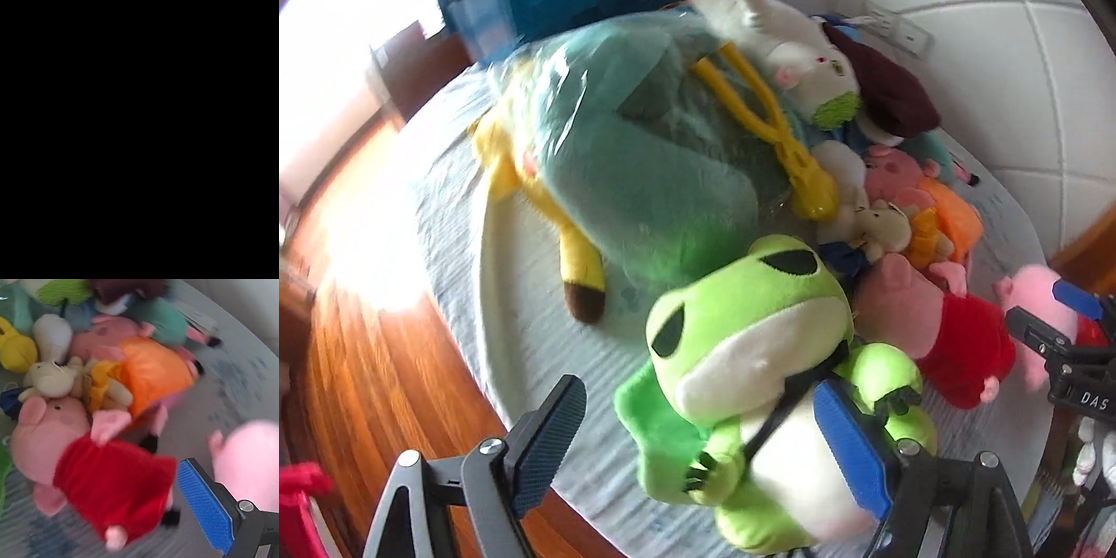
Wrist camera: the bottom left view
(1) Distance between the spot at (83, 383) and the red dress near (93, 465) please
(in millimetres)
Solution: 116 mm
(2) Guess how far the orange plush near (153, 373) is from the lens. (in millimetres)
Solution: 263 mm
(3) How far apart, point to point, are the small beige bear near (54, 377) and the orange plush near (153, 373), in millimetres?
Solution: 117 mm
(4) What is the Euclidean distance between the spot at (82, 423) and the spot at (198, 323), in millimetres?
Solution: 267 mm
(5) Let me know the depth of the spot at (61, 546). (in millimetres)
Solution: 220 mm
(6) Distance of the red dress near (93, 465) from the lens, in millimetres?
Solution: 196 mm
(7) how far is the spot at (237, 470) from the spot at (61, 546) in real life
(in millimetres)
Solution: 225 mm
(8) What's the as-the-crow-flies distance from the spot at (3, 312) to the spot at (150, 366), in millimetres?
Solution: 218 mm
